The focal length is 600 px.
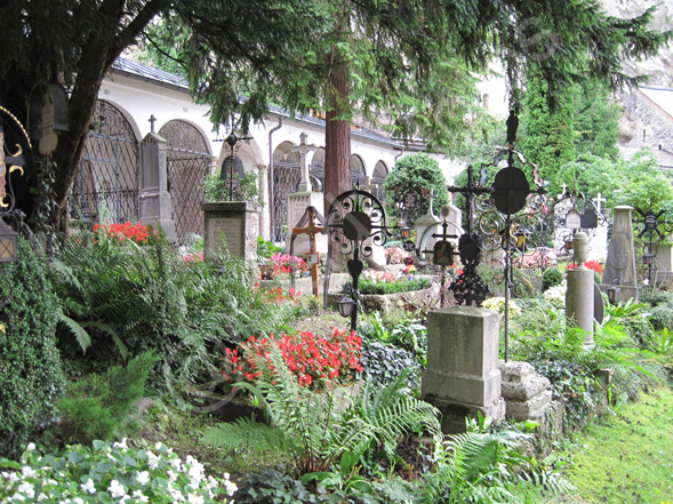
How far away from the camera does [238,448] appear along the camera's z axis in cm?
385

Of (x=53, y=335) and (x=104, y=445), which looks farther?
(x=53, y=335)

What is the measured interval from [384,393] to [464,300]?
47.6 inches

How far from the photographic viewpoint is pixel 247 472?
11.7 ft

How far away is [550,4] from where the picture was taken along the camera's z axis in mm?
4356

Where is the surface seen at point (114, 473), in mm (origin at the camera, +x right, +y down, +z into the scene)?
(-1004, 1004, 2685)

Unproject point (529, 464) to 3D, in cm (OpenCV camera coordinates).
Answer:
(138, 152, 423)

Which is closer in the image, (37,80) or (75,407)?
(75,407)

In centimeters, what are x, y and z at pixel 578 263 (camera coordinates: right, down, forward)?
(312, 15, 768)

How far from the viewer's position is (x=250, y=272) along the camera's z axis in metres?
6.24

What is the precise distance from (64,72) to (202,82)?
4.74 feet

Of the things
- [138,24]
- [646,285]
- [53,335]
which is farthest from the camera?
[646,285]

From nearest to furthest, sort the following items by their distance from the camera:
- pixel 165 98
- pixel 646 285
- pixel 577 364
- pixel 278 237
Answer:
pixel 577 364 → pixel 646 285 → pixel 165 98 → pixel 278 237

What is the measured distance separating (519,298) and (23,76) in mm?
8251

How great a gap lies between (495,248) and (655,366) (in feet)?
14.5

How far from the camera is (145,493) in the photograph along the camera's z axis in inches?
105

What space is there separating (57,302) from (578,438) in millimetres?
4438

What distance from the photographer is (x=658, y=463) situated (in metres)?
4.98

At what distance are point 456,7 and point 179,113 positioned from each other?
13.6 m

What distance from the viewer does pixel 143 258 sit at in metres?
5.14

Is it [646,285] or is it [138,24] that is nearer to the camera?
[138,24]

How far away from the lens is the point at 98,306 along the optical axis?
479 cm

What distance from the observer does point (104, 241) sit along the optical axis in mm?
5851
